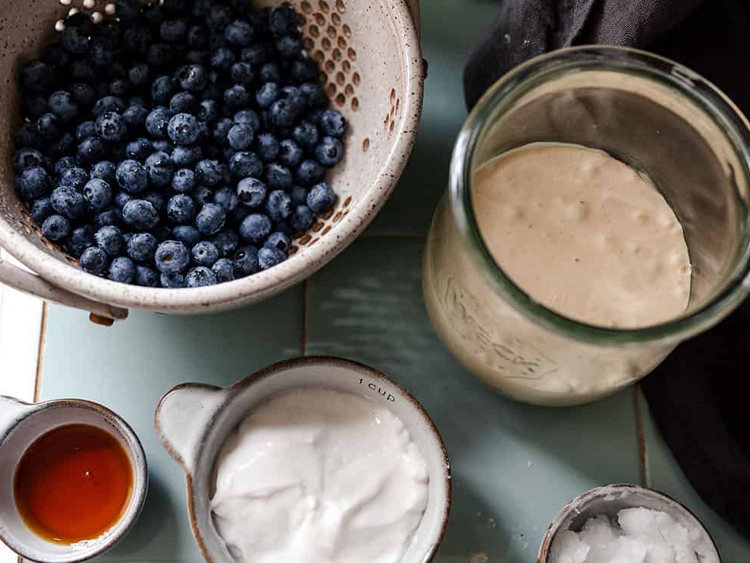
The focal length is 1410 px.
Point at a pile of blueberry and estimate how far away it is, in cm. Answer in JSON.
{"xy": [176, 138], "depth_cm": 53.1}
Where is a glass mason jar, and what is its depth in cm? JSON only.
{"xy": [633, 136], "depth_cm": 52.6}
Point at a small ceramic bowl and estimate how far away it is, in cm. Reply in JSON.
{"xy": [225, 412], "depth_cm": 52.5}
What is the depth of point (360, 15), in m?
0.53
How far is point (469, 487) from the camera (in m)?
0.56
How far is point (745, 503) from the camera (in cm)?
54.9
